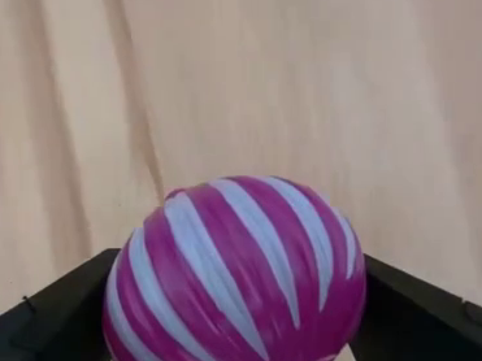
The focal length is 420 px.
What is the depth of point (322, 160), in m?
0.201
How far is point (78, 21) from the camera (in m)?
0.233
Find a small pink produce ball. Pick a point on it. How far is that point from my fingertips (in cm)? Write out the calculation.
Where the fingertips would meet: at (227, 265), depth ≈ 10.9 cm
Small pink produce ball: at (238, 281), depth ≈ 6.6 cm
Ahead = object depth − fingertip depth = 6.6 − 10.9 = -4.3 cm
Right of the fingertips ≈ -0.2 cm
Down from the fingertips ≈ -0.5 cm
Distance = √(ahead² + right² + down²) = √((-4.3)² + (-0.2)² + (-0.5)²) = 4.3 cm
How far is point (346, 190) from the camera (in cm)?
19.9
